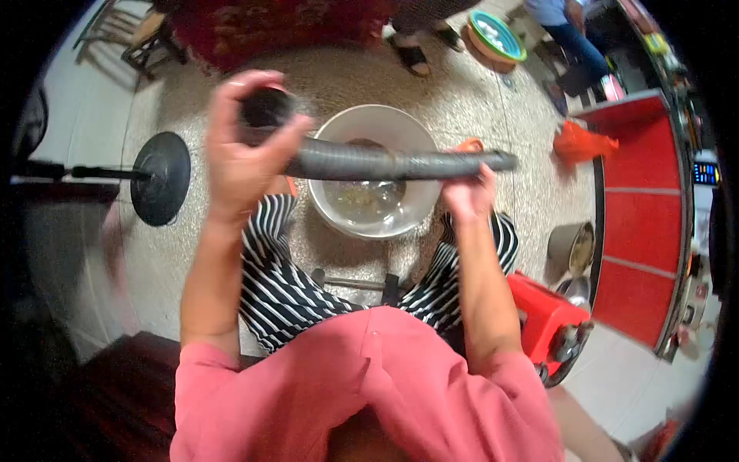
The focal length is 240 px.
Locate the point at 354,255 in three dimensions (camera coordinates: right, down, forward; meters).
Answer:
(-0.050, 0.051, 0.839)

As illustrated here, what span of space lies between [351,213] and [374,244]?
184 millimetres

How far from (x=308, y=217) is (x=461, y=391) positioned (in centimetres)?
72.7

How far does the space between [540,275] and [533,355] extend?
683mm

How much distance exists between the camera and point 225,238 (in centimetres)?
18.6

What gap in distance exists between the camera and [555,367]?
17.17 inches

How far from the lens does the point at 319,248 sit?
822 millimetres

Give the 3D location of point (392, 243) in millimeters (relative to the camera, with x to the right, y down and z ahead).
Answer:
(85, 8, 850)

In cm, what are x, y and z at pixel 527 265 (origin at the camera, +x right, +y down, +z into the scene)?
(76.4, 11.4, 94.7)

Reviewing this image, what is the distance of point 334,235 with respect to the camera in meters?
0.82

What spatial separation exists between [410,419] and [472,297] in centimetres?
22.0

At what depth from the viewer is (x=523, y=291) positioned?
0.60 m

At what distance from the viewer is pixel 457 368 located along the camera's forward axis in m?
0.23

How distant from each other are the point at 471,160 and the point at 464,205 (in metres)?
0.07

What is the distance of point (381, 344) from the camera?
28.2 cm

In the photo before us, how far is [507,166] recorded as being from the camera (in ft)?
1.15

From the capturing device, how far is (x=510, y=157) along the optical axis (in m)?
0.36

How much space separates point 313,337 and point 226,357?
12.0 cm
